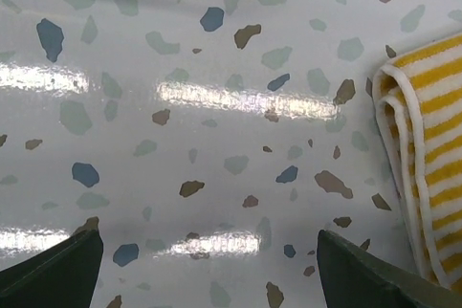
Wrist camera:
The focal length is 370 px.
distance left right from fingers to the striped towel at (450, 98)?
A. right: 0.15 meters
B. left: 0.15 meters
A. right: 0.15 meters
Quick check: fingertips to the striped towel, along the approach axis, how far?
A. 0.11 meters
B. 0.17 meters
A. 0.11 meters
